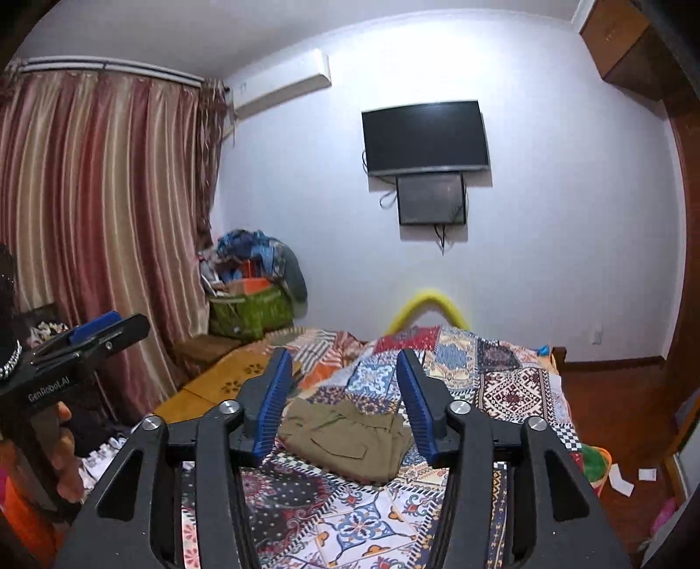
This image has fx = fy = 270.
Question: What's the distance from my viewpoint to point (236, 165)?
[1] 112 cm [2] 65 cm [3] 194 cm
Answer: [3]

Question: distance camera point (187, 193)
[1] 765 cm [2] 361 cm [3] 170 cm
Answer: [3]

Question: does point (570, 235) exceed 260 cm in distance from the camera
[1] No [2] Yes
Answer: [1]

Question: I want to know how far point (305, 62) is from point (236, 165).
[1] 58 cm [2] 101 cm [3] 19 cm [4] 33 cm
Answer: [2]

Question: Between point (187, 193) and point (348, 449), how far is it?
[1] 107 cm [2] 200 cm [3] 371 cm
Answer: [2]

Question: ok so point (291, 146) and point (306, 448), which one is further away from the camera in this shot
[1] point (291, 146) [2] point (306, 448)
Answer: [1]

